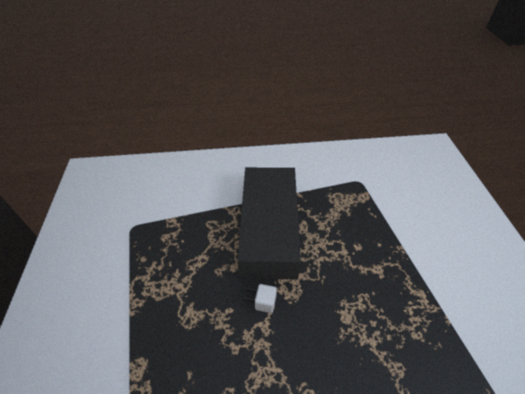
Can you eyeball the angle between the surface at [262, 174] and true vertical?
90 deg.
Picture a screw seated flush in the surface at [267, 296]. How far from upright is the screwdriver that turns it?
0 deg.
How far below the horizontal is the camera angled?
49 deg.
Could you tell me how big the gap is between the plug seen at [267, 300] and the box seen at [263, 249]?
0.02m.
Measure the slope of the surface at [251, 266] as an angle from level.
90 deg.
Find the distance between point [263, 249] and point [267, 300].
0.06m.
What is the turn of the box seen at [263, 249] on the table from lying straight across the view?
89 deg.
